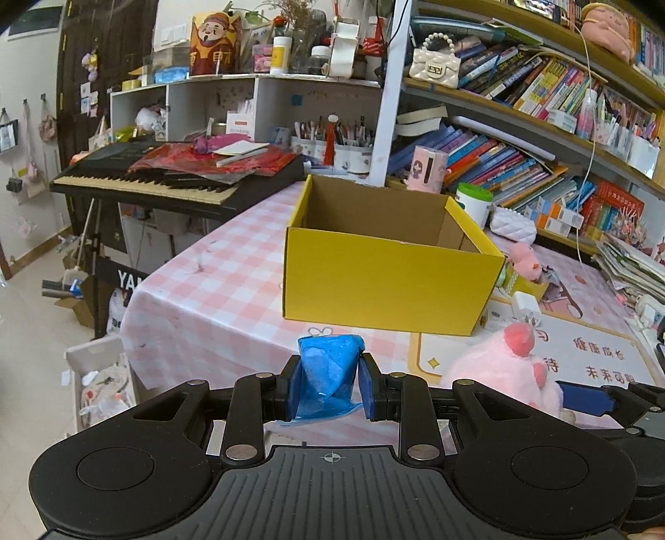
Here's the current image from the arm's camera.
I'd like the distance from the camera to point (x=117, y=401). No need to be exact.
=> roughly 85cm
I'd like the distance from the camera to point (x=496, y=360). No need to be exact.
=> roughly 16cm
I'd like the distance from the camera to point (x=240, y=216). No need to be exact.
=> roughly 58cm
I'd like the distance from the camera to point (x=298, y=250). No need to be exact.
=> roughly 30cm
